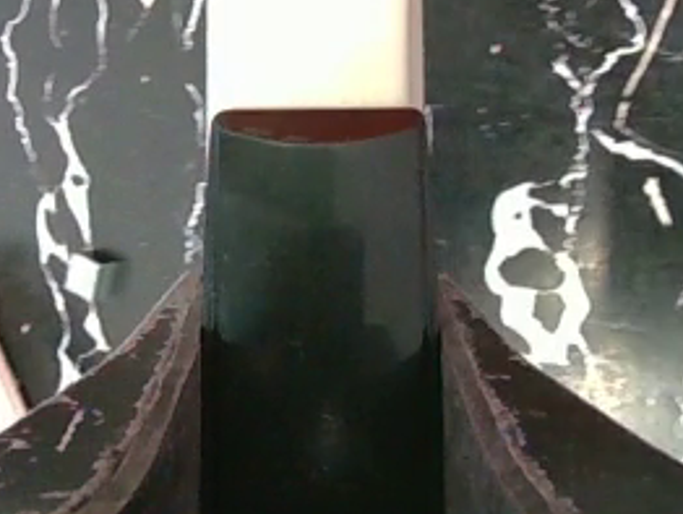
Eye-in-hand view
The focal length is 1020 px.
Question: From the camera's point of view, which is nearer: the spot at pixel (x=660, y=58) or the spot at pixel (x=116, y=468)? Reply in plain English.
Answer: The spot at pixel (x=116, y=468), it seems.

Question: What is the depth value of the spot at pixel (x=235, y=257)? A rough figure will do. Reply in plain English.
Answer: Depth: 12cm.

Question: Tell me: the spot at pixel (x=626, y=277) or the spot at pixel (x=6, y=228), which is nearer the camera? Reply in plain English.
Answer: The spot at pixel (x=626, y=277) is nearer the lens.

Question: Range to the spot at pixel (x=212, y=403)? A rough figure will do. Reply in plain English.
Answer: That's 13cm.

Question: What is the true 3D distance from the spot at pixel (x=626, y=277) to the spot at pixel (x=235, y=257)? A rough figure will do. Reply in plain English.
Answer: Roughly 15cm.

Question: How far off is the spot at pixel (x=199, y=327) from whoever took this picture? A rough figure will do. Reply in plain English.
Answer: Around 13cm.

